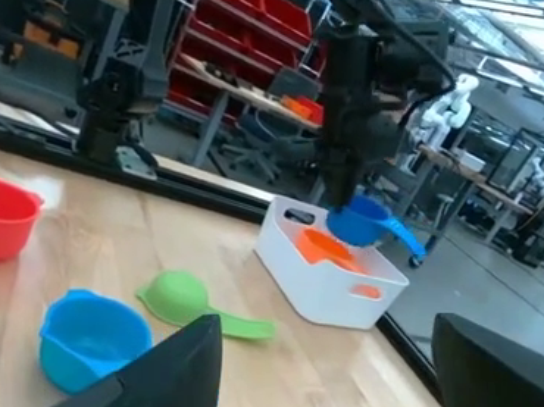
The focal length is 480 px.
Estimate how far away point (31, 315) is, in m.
0.356
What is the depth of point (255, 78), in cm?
374.9
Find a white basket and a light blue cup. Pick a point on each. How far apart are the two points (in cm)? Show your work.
White basket: at (318, 285), depth ≈ 53.9 cm
Light blue cup: at (96, 331), depth ≈ 35.0 cm
Difference in the image plane ≈ 17.9 cm
Depth difference = 53.9 - 35.0 = 18.9 cm
Total distance = √(difference in the image plane² + depth difference²) = √(17.9² + 18.9²) = 26.0 cm
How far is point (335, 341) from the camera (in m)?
0.544
